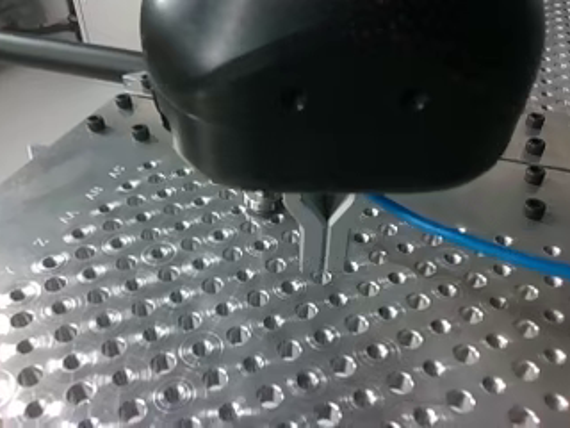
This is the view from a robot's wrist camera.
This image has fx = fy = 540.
The camera sees the surface at (63,323) at a depth of 20.5 cm.
In camera coordinates, the surface at (97,29) has a depth of 180.1 cm.
The Euclidean distance from the surface at (97,29) to the surface at (419,332) measures 185.2 cm.
The actual distance between the surface at (275,334) and the surface at (271,280) is close to 2.8 cm.
Between the surface at (113,234) and the surface at (275,334), the greater distance from the camera belongs to the surface at (113,234).
The surface at (419,332) is at a depth of 20.2 cm.
The z-distance from the camera to the surface at (522,250) is 23.8 cm.
The surface at (271,280) lies at roughly 22.3 cm from the camera.
